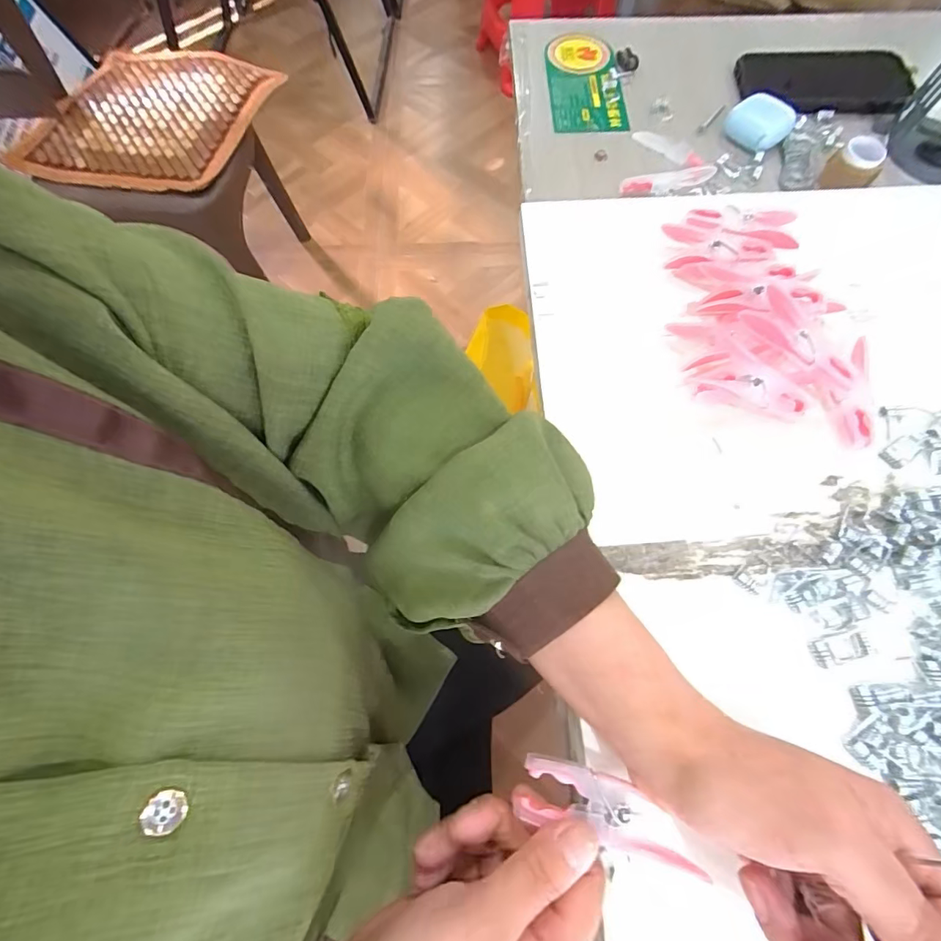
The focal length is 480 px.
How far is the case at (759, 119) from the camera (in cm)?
41.8
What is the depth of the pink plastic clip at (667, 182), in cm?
40.3
